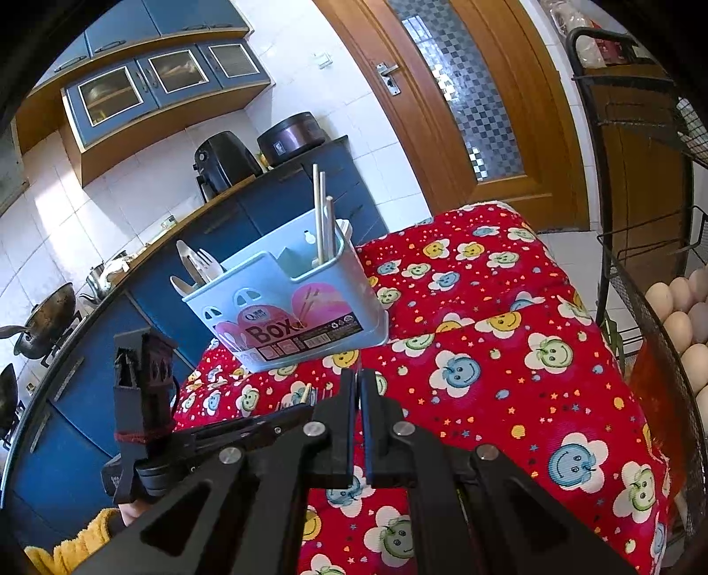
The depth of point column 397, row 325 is 28.8 cm.
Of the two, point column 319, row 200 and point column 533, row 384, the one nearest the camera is point column 533, row 384.
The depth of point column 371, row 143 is 122.6 cm.
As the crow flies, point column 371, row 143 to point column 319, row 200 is 124.4 cm.
